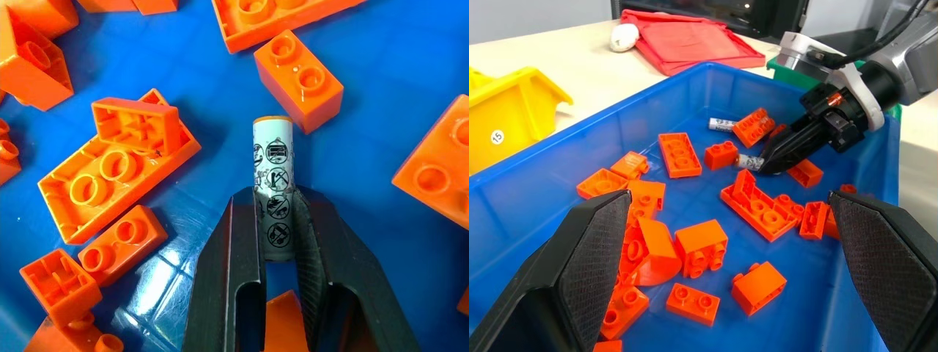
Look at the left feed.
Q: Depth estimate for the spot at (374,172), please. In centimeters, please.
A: 9.7 cm
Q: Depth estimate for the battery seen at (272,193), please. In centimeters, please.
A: 9.2 cm
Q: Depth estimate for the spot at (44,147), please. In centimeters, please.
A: 13.9 cm
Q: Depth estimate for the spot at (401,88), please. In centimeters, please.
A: 10.3 cm
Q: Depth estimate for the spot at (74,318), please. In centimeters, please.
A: 9.8 cm
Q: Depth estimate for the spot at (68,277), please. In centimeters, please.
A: 10.4 cm
